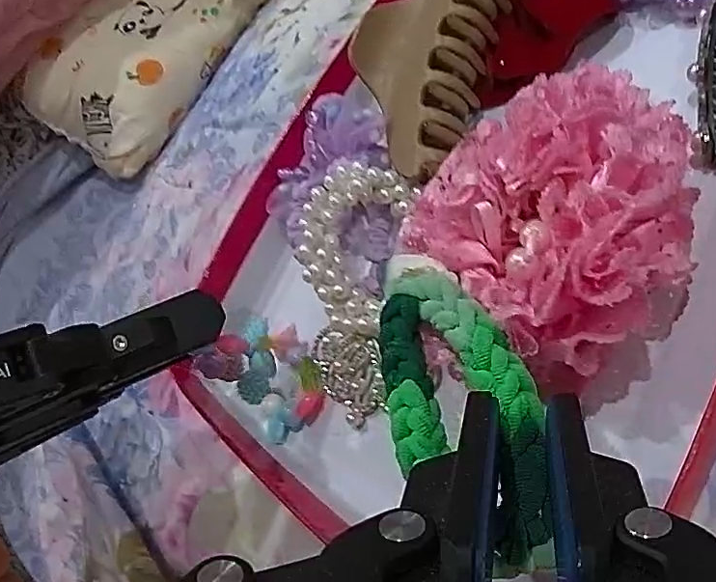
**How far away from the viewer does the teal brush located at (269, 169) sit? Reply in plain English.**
I can't find the teal brush in this picture.

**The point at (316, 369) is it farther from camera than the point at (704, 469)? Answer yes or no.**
Yes

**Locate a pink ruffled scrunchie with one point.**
(561, 211)

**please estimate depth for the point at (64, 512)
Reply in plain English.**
Seen from the camera, the point at (64, 512) lies at a depth of 320 mm.

